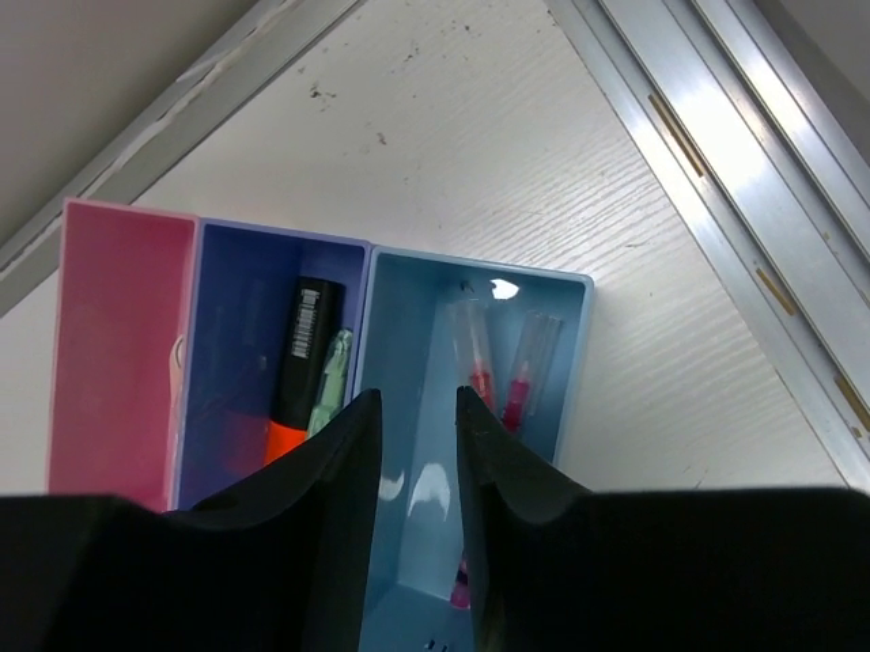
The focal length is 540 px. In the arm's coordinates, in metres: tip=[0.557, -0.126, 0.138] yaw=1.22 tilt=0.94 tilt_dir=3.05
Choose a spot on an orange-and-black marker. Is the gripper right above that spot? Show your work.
Orange-and-black marker: at (292, 367)
Where the gripper would land: (497, 376)
Offset right in the image ≈ -0.096 m
Offset up in the image ≈ 0.004 m
Image right, in the arm's axes = (cos(yaw), sin(yaw)) = (cos(1.22), sin(1.22)) = (0.344, 0.939)
Image up, in the arm's axes = (-sin(yaw), cos(yaw)) = (-0.939, 0.344)
Move = offset right × image right + offset up × image up = -0.096 × (0.344, 0.939) + 0.004 × (-0.939, 0.344) = (-0.037, -0.089) m
Target = tip + move = (0.557, -0.126) + (-0.037, -0.089) = (0.520, -0.215) m
Length of the move = √((-0.037)² + (-0.089)²) = 0.096 m
Lined up (within 0.02 m)? 0.096 ≥ 0.02, so no
